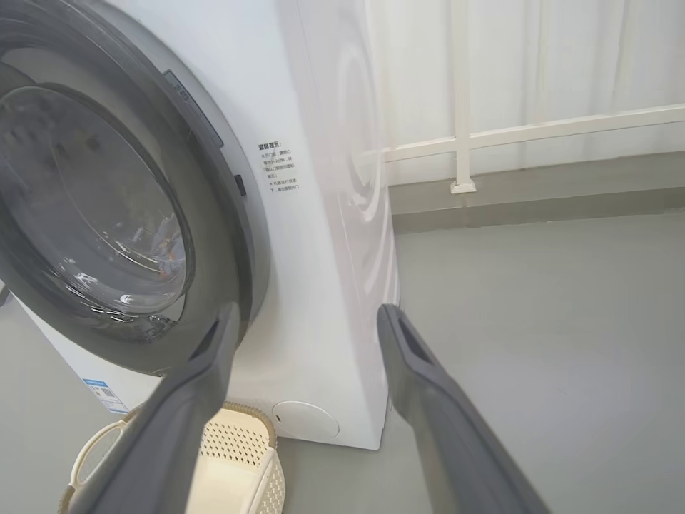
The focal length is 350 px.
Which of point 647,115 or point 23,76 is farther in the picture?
point 647,115

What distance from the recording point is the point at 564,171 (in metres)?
1.237

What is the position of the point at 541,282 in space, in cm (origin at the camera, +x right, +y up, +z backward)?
(46.4, -6.1, -88.4)

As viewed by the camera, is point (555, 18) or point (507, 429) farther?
point (555, 18)

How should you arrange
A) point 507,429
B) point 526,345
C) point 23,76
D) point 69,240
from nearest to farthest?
point 23,76, point 69,240, point 507,429, point 526,345

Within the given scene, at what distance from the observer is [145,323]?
45.2cm

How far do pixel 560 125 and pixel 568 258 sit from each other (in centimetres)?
45.5

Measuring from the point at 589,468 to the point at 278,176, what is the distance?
1.895ft

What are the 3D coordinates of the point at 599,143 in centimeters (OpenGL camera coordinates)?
(81.6, 36.0, -123.7)

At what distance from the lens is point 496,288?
2.915ft

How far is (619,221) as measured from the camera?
1.049m

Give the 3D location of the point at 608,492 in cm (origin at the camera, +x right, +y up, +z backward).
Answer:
(35.3, -31.2, -47.1)

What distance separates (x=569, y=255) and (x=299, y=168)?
2.875 ft

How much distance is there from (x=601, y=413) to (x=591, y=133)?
3.239 feet

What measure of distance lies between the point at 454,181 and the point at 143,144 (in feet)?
3.753

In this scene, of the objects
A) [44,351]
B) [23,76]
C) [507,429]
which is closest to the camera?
[23,76]

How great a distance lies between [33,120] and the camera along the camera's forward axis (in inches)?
14.08

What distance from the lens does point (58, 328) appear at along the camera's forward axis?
490 millimetres

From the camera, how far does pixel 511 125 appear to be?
47.60 inches

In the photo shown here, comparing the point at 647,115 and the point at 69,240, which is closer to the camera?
the point at 69,240

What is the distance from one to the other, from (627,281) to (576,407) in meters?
0.396

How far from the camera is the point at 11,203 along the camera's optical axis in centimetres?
43.7

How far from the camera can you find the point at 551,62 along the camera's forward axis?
43.66 inches
